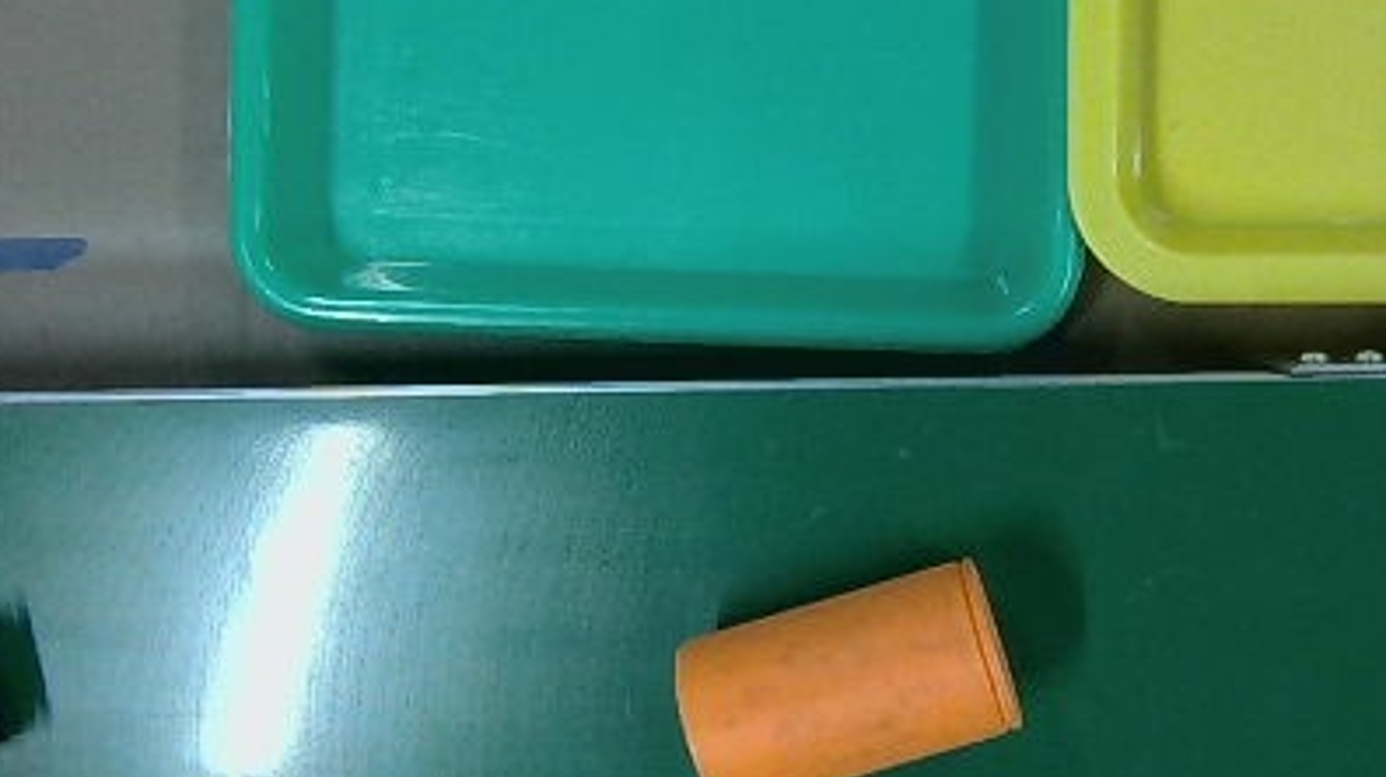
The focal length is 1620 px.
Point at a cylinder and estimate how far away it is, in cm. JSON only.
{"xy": [873, 680], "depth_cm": 42.0}
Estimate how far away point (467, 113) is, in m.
0.50
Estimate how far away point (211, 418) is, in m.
0.44
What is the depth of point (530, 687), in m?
0.45
